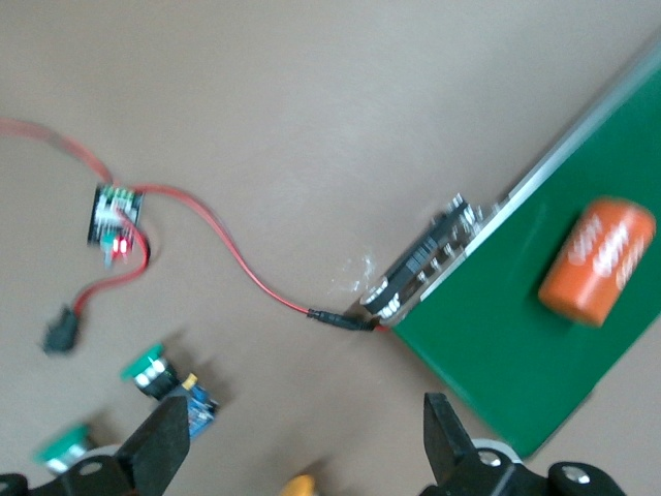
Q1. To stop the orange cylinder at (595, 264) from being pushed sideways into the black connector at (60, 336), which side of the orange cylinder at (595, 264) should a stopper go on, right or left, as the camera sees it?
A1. Left.

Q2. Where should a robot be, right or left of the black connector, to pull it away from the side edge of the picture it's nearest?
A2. Right.

